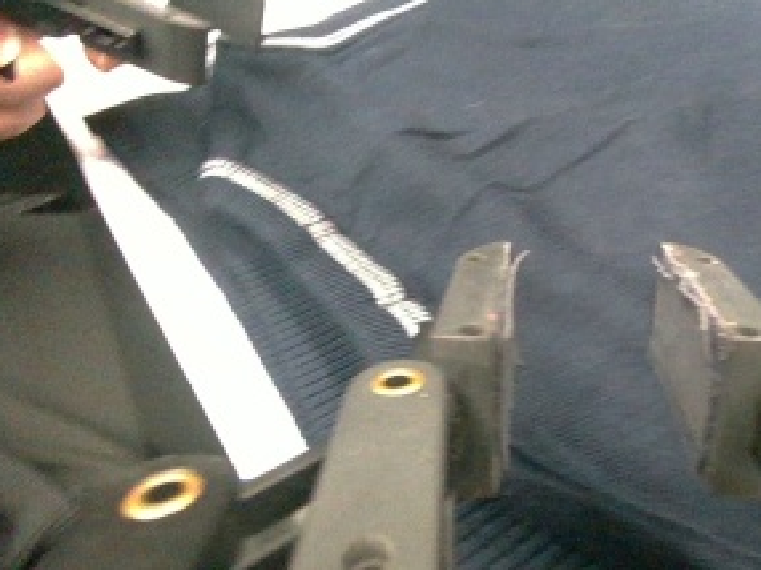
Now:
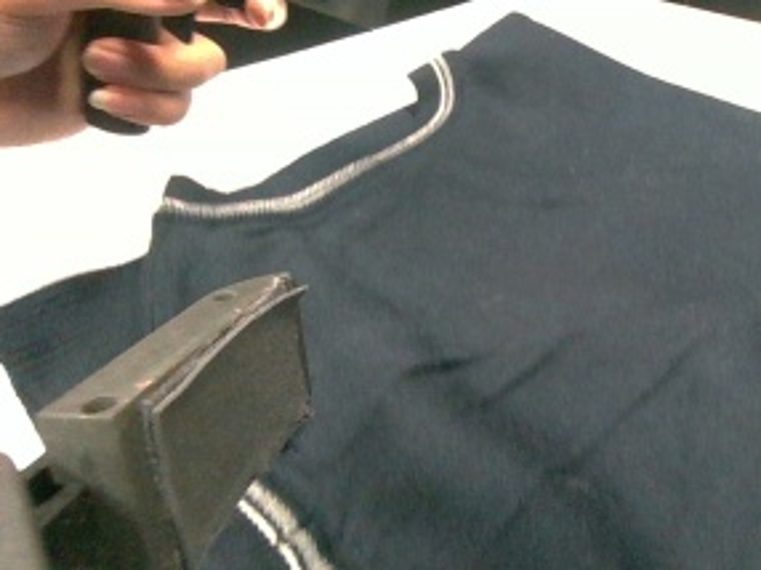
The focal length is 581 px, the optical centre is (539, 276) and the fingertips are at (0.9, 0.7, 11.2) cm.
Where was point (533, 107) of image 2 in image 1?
out of view
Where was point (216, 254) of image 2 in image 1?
[261, 71]
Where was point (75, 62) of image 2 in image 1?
out of view
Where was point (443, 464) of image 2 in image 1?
[423, 188]
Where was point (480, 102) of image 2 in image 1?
out of view
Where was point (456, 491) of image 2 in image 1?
[431, 198]
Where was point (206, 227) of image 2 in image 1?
[252, 52]
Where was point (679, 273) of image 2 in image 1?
[628, 86]
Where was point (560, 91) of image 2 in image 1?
out of view
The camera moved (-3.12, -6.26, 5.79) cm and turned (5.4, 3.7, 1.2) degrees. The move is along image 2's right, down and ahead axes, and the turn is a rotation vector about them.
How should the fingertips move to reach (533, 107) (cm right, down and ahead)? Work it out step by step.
In image 1: out of view, so can't triangulate
Estimated depth ≈ 33.4 cm
Right of the camera = (x − centre x) × depth ÷ focal length = (533 − 539) × 33.4 ÷ 581 = -0.3 cm
Down from the camera = (y − centre y) × depth ÷ focal length = (107 − 276) × 33.4 ÷ 581 = -9.7 cm
Offset = (right, down, depth) − fingertips = (-0.3, -9.7, 33.4) − (0.9, 0.7, 11.2) = (-1.2, -10.4, 22.2) cm
Between the fingers? no
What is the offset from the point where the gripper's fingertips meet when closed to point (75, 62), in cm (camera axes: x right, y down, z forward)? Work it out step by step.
In image 1: out of view, so can't triangulate
Estimated depth ≈ 21.6 cm
Right of the camera ≈ -17.4 cm
Down from the camera ≈ -8.0 cm
Offset = (right, down, depth) − fingertips = (-17.4, -8.0, 21.6) − (0.9, 0.7, 11.2) = (-18.3, -8.7, 10.4) cm
Between the fingers? no
